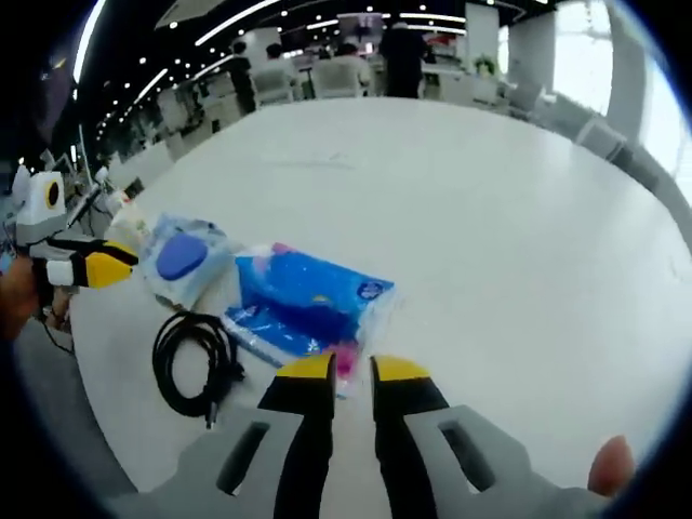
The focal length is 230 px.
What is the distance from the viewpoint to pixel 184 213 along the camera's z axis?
350 millimetres

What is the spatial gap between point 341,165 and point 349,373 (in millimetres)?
314

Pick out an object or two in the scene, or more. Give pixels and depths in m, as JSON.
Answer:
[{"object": "worktop", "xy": [487, 216], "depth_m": 0.246}]

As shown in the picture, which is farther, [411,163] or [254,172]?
[254,172]

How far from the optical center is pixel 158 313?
208mm

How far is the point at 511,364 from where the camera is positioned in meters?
0.136

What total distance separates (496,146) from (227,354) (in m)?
0.582

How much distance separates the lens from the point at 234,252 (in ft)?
0.794

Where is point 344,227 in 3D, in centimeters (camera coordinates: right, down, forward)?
(-0.7, -3.2, 26.0)

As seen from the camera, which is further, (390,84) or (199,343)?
(390,84)

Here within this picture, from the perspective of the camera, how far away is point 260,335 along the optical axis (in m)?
0.176

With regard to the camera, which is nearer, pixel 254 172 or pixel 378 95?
pixel 254 172

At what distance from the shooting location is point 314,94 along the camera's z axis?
9.641ft

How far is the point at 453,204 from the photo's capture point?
26.6 cm

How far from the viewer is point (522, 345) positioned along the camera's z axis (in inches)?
5.67

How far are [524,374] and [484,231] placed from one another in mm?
162

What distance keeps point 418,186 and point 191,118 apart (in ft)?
19.602

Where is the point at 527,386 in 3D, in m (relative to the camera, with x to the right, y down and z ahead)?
(0.142, 0.106, 0.120)
